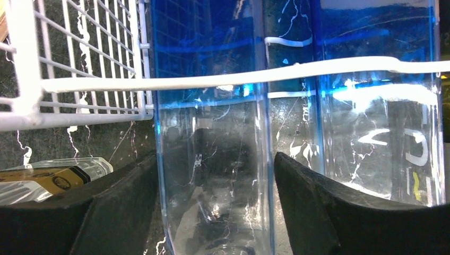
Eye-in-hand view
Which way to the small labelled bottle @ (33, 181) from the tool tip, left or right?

left

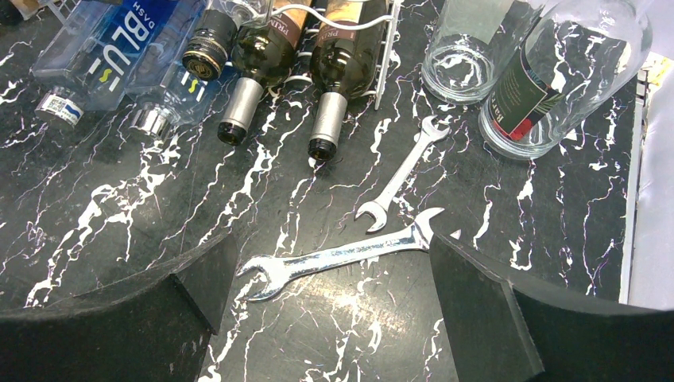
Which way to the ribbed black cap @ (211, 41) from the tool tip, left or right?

left

